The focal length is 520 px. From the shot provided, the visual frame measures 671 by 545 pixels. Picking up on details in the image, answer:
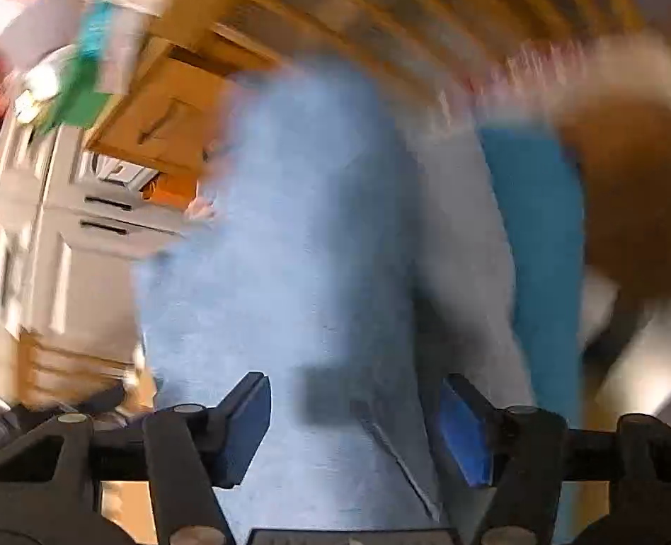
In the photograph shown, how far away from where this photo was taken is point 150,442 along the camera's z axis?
8.2 cm

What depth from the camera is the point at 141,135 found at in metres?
0.916

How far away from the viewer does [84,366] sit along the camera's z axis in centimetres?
122.8

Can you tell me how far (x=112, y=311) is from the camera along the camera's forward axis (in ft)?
4.452

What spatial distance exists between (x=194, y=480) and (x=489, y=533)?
42mm

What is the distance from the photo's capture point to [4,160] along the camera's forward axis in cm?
125.4

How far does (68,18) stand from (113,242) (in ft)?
2.388

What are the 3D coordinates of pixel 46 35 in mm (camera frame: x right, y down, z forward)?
(-538, -435, 789)

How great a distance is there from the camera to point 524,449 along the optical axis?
79 mm

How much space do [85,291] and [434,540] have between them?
1.446 metres

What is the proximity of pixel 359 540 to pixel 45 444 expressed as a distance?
0.058m

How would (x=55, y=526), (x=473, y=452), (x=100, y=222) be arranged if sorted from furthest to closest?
1. (x=100, y=222)
2. (x=473, y=452)
3. (x=55, y=526)

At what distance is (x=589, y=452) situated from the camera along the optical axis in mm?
80

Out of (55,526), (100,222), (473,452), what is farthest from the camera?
(100,222)

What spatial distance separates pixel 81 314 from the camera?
1.300 m

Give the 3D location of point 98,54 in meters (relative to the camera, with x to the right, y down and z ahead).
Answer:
(-0.383, -0.348, 0.729)

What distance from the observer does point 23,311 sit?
47.44 inches

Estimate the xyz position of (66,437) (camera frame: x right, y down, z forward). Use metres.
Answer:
(-0.047, 0.029, 0.079)

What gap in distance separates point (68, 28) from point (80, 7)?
0.049 meters

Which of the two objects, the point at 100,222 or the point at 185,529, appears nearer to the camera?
the point at 185,529

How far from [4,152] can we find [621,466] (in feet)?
5.208

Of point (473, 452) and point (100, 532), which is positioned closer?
point (100, 532)
